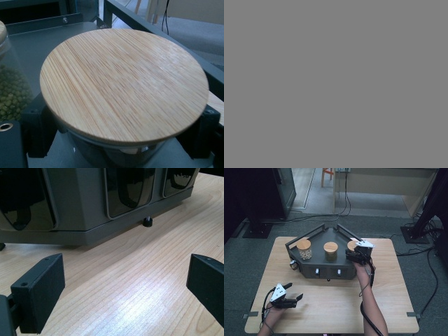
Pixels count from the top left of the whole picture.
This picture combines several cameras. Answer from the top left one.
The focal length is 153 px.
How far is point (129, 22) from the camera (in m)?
0.192
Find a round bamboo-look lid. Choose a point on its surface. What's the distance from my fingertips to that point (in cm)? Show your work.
Where the fingertips would meet: pixel (111, 93), depth ≈ 11.2 cm
Round bamboo-look lid: pixel (124, 82), depth ≈ 5.1 cm
Ahead = object depth - fingertip depth = 5.1 - 11.2 = -6.1 cm
Right of the fingertips ≈ 0.0 cm
Down from the fingertips ≈ -0.7 cm
Distance = sqrt(ahead^2 + right^2 + down^2) = sqrt((-6.1)^2 + 0.0^2 + (-0.7)^2) = 6.1 cm
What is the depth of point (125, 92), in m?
0.048
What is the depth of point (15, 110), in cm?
11.6
